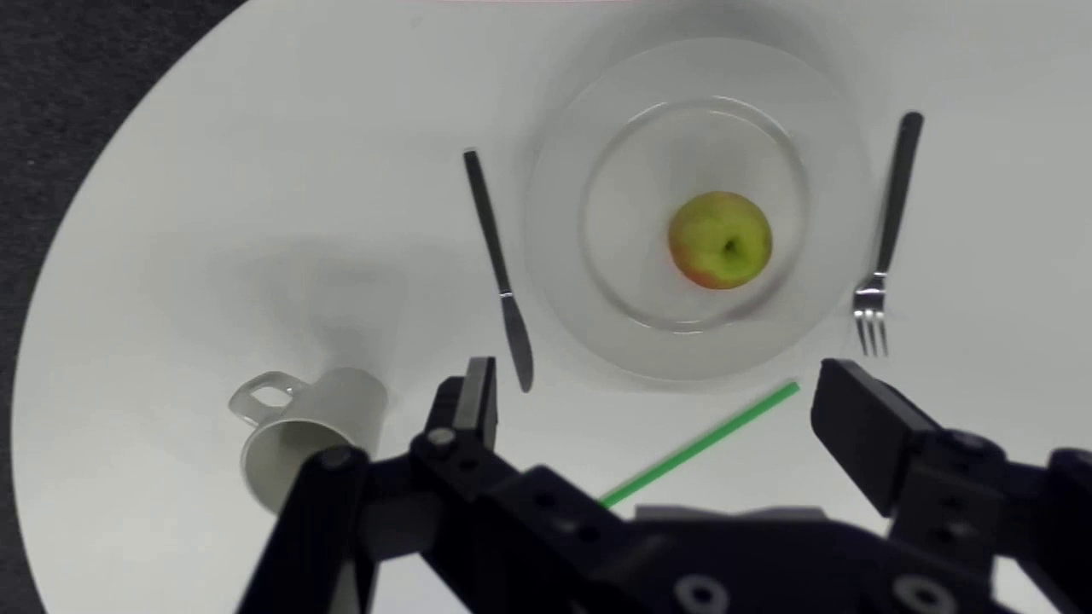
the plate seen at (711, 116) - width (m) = 0.252
